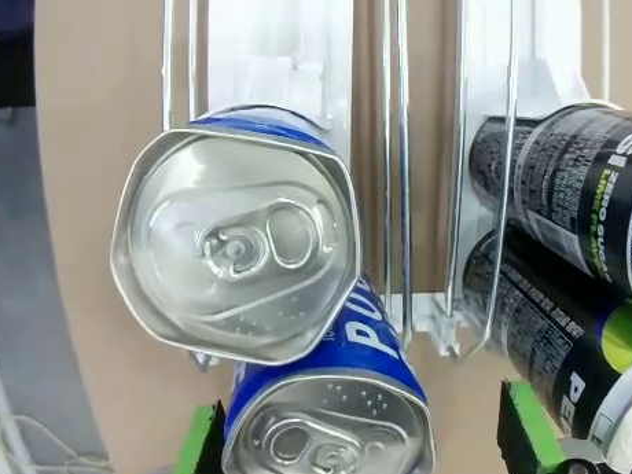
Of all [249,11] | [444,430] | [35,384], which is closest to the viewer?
[249,11]

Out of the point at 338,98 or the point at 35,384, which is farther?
the point at 35,384

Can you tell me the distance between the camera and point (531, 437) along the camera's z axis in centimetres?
10.4

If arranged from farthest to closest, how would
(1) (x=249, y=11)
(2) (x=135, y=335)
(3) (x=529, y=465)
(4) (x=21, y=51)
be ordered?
(4) (x=21, y=51)
(2) (x=135, y=335)
(1) (x=249, y=11)
(3) (x=529, y=465)

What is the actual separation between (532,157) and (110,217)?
196mm

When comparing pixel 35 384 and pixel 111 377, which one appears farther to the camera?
pixel 35 384

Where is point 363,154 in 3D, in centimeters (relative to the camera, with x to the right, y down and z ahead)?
(2.2, -3.9, 23.2)

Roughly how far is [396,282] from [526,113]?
107 mm

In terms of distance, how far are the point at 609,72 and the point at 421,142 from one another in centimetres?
11.5

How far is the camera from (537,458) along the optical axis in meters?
0.096

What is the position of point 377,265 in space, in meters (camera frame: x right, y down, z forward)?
(0.030, 0.014, 0.246)

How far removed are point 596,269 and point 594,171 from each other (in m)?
0.028

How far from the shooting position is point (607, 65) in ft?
0.729

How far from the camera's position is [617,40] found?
0.219 m

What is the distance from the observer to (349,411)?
0.357 feet

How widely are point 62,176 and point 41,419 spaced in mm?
1421

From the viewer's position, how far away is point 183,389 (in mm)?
265

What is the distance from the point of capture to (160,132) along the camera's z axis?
9.00 inches

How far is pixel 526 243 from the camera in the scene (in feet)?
0.636

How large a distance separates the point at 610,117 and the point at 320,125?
0.128m

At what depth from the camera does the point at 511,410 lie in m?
0.123

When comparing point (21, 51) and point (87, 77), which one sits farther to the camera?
point (21, 51)

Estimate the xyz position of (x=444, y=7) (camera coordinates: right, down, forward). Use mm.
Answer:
(59, -110, 214)
